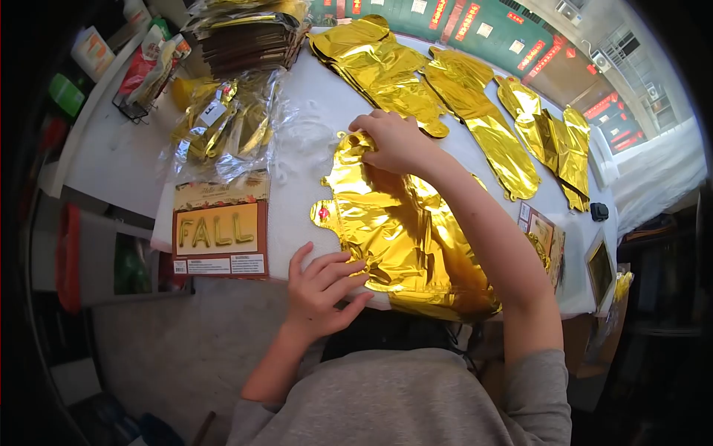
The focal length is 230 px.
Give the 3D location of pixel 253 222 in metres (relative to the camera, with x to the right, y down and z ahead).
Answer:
(-0.166, -0.021, 0.317)

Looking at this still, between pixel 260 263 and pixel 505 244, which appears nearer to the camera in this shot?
pixel 505 244

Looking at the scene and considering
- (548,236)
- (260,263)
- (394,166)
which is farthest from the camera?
(548,236)

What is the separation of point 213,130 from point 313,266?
0.286 metres

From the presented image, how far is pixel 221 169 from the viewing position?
280 millimetres

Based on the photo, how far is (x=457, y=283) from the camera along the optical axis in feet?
1.106

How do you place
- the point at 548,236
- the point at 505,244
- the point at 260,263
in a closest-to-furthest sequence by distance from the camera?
1. the point at 505,244
2. the point at 260,263
3. the point at 548,236

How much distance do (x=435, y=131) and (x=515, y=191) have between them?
196 mm

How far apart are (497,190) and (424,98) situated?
0.225 m

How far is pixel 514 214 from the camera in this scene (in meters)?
0.364

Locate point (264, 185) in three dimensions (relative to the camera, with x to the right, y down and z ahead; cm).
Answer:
(-15.4, -8.0, 32.5)

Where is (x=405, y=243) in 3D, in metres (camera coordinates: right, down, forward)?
(0.063, 0.010, 0.344)

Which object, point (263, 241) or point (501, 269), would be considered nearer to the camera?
point (501, 269)

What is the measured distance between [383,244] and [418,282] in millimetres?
79

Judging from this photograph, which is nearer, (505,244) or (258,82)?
(505,244)

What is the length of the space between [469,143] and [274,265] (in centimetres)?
39.9

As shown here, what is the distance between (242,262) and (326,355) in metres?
0.253

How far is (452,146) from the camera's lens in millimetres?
366

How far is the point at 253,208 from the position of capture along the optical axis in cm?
31.9

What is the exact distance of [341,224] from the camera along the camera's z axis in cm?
33.3

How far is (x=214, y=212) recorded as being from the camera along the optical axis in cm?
31.2

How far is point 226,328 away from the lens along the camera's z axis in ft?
2.784

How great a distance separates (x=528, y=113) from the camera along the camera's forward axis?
38.4 cm
